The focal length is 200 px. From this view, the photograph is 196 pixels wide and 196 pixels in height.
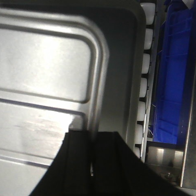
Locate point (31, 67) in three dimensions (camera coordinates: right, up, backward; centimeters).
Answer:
(-4.2, 1.9, -12.5)

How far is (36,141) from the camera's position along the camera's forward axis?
5.22 inches

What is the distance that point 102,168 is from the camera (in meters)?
0.083

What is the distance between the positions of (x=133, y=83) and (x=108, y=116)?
0.216 ft

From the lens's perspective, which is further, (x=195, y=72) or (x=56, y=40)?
(x=195, y=72)

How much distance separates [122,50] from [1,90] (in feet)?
0.736

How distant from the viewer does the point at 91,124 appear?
11.7 centimetres

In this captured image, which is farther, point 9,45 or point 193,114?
point 193,114

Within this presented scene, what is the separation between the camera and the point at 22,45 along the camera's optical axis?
122 millimetres

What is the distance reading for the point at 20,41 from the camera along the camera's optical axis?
0.399ft

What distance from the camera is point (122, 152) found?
0.297 ft

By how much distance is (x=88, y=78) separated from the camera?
122 millimetres

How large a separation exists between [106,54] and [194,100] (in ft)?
0.649

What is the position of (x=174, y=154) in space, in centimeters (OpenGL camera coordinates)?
(11.2, -8.3, -30.4)

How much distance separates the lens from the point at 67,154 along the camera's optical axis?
0.091 metres

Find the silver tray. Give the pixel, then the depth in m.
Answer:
(20, 81), 0.127 m

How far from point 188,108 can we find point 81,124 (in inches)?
8.00
